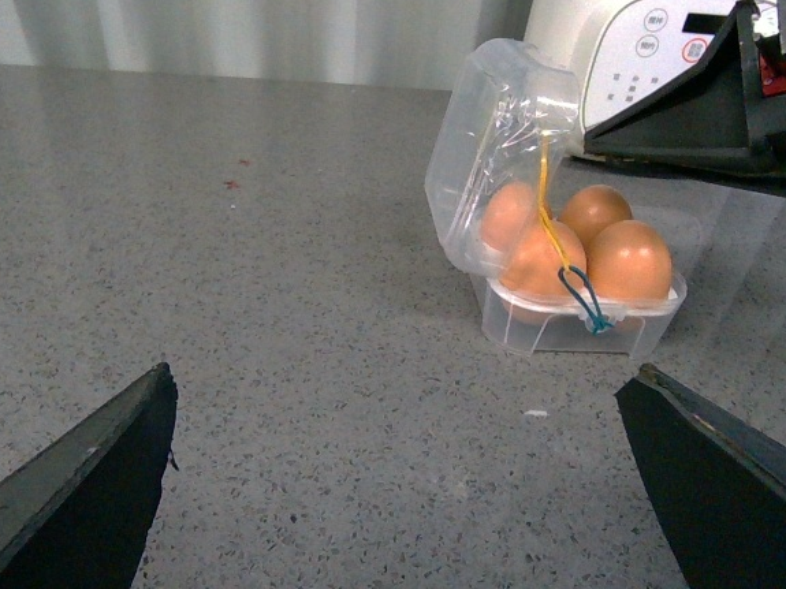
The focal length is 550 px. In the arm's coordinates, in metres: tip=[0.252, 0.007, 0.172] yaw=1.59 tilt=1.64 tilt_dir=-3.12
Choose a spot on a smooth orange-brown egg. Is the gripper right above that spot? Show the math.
Smooth orange-brown egg: pixel (509, 209)
Spot straight below the gripper: below the image
Error right in the image ≈ 0.063 m
Error up in the image ≈ 0.148 m
Image right, in the arm's axes = (cos(yaw), sin(yaw)) = (cos(1.59), sin(1.59)) = (-0.019, 1.000)
Image up, in the arm's axes = (-sin(yaw), cos(yaw)) = (-1.000, -0.019)
Move = error right × image right + error up × image up = 0.063 × (-0.019, 1.000) + 0.148 × (-1.000, -0.019) = (-0.149, 0.060) m
Target = tip + move = (0.252, 0.007) + (-0.149, 0.060) = (0.103, 0.067) m
Distance to move = √((-0.149)² + 0.060²) = 0.161 m
Lined up (within 0.02 m)? 0.161 ≥ 0.02, so no
